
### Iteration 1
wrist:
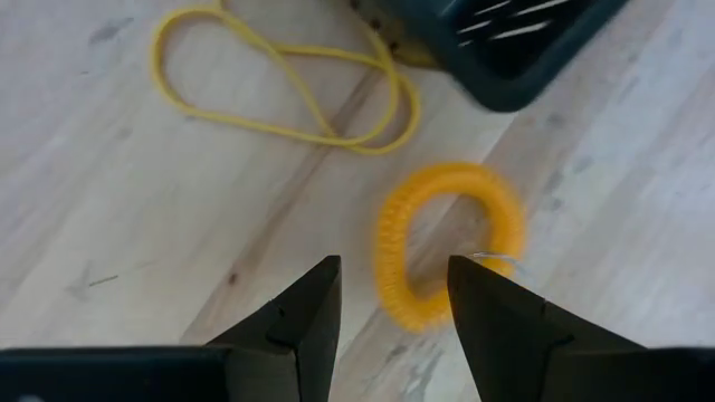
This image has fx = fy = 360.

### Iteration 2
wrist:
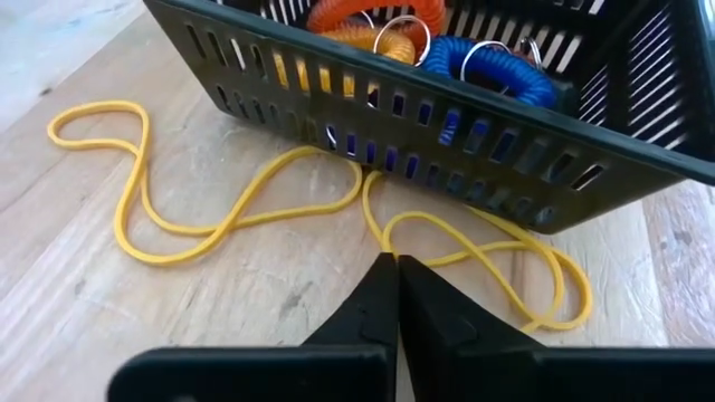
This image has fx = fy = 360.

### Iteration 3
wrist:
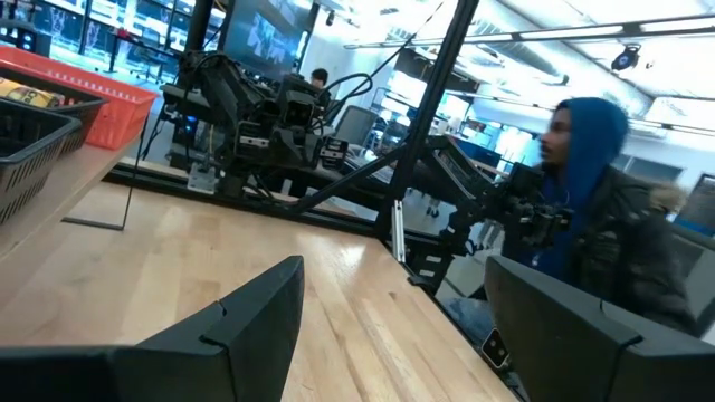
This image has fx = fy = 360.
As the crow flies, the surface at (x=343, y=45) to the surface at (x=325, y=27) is 28.8 centimeters.
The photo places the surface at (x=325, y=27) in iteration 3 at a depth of 428.9 centimeters.
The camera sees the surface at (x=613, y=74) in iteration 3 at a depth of 405.5 centimeters.
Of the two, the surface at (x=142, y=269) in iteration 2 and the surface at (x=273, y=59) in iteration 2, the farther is the surface at (x=142, y=269) in iteration 2.
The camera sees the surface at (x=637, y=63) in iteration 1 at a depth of 11.8 centimeters.
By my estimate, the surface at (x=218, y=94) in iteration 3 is 59.7 centimeters from the camera.
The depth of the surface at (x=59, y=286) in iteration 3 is 35.9 centimeters.
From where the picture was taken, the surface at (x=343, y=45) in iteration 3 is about 438.8 centimeters away.
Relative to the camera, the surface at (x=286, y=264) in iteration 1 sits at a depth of 11.4 centimeters.
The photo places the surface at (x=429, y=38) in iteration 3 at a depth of 421.3 centimeters.
